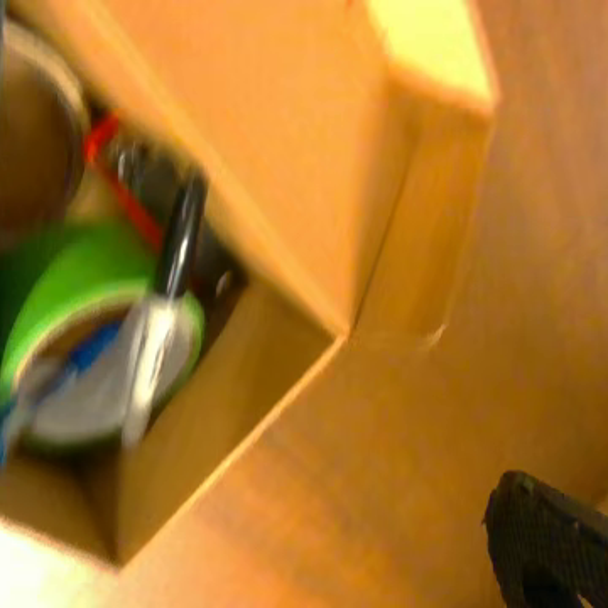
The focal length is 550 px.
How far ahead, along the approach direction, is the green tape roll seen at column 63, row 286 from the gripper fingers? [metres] 0.111 metres.
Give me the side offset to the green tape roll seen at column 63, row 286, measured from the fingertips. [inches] Left: 2.3 inches.
